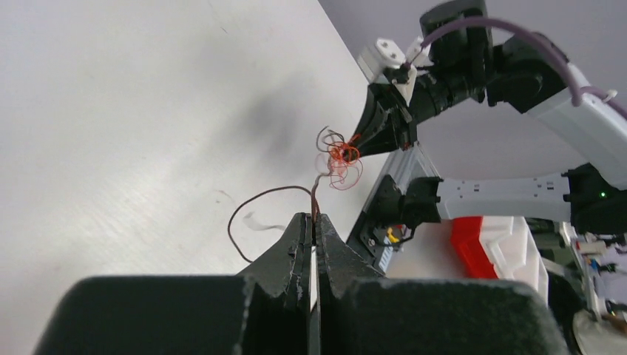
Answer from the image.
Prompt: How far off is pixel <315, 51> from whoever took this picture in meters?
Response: Approximately 0.656 m

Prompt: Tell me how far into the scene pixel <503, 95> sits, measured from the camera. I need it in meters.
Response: Approximately 0.377 m

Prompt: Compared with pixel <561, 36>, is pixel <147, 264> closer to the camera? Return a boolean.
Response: True

